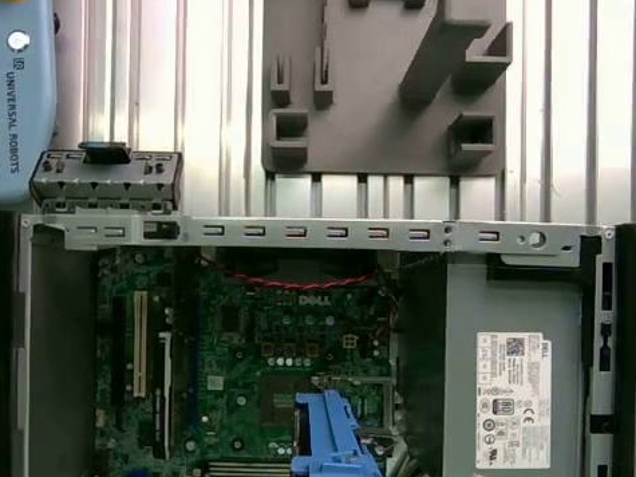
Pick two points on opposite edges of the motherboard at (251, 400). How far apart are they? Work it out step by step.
Physical span ≈ 24.3 cm
Edge pixels: (97, 398), (393, 403)
Span in pixels = √((393 - 97)² + (403 - 398)²) = 296 px
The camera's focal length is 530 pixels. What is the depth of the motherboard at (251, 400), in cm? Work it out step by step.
Depth = focal length · physical span / span in pixels = 530 · 24.3 / 296 = 43.5 cm
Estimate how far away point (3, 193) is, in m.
0.42
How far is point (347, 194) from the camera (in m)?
0.45
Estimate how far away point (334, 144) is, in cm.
44.7
